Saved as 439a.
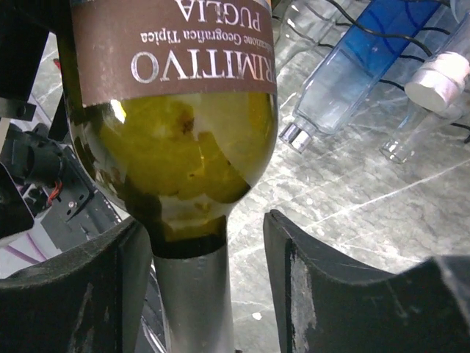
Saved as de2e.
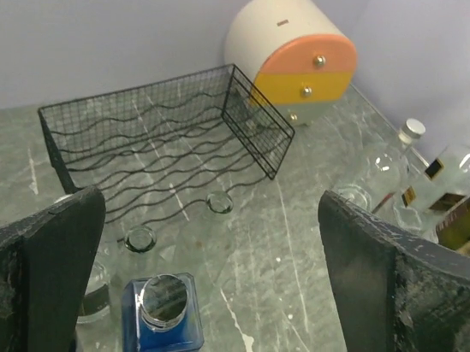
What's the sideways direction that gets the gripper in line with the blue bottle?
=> Left.
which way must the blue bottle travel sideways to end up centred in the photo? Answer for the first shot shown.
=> Left.
